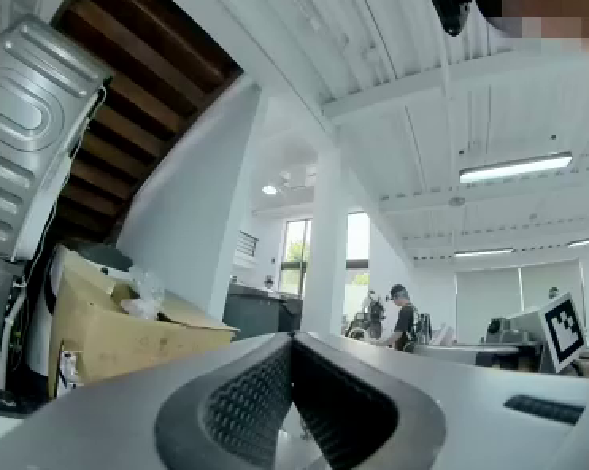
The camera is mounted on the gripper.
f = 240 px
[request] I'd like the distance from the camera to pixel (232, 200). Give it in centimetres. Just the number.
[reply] 125.6
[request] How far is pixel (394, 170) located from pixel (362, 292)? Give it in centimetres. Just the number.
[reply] 304.9
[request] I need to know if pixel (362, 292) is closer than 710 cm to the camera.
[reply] yes
